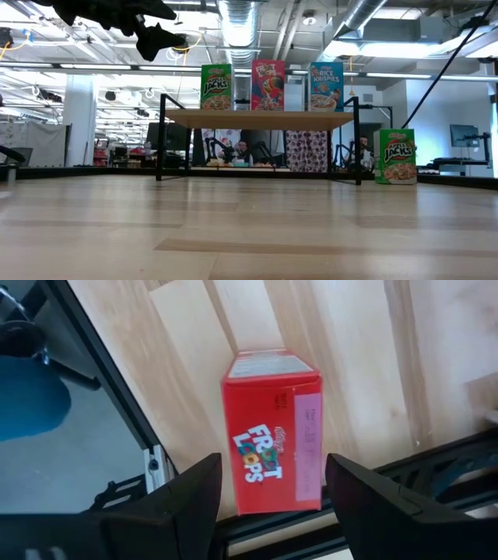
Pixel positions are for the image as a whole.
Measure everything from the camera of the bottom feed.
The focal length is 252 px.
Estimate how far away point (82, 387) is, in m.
0.964
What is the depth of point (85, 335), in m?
0.209
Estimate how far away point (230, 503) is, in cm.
27.9
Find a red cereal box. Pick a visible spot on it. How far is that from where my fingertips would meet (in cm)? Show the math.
Where the fingertips would meet: pixel (275, 464), depth ≈ 10.9 cm
Red cereal box: pixel (272, 431), depth ≈ 11.1 cm
Forward = object depth - fingertip depth = 11.1 - 10.9 = 0.2 cm
Right of the fingertips ≈ -0.1 cm
Down from the fingertips ≈ -1.4 cm
Distance = sqrt(forward^2 + right^2 + down^2) = sqrt(0.2^2 + (-0.1)^2 + (-1.4)^2) = 1.4 cm
